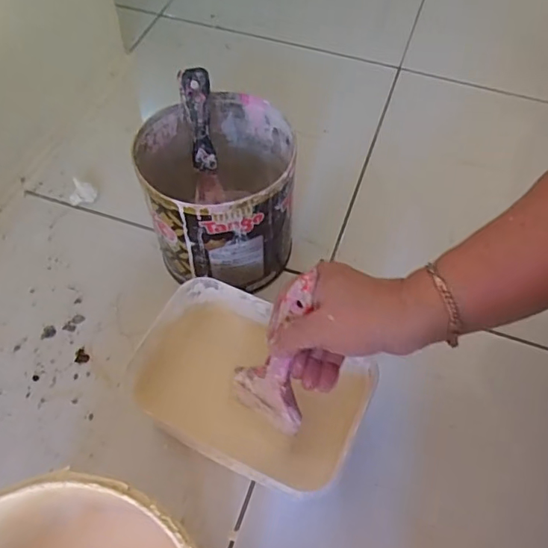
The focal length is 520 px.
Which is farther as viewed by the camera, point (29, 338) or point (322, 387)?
point (29, 338)

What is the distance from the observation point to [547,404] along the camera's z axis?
522 mm

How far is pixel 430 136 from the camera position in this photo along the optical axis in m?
0.697

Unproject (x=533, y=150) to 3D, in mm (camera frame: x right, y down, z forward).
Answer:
(343, -163, 682)

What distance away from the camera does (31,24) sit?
2.036 feet

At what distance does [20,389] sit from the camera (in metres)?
0.506

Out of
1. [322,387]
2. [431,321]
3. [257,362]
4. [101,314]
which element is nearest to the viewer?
[431,321]

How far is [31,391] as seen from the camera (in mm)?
506

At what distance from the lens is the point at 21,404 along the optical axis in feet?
1.638

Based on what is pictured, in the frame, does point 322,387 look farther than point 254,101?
No

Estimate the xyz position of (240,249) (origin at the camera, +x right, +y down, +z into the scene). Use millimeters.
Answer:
(-32, -23, 492)

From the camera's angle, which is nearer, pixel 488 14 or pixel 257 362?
pixel 257 362

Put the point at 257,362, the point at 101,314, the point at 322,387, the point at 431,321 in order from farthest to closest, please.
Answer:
1. the point at 101,314
2. the point at 257,362
3. the point at 322,387
4. the point at 431,321

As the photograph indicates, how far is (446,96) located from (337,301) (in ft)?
1.660

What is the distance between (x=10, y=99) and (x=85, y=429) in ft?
1.423

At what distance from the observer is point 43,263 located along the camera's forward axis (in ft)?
1.909

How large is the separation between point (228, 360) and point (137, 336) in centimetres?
11.0

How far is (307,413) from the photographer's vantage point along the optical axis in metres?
0.473

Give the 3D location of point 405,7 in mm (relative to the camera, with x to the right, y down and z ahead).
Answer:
(293, -592, 1148)

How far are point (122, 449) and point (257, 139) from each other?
13.36 inches

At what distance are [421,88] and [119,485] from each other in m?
0.660

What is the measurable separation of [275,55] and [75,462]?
2.066ft

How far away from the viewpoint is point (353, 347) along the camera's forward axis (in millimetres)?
359
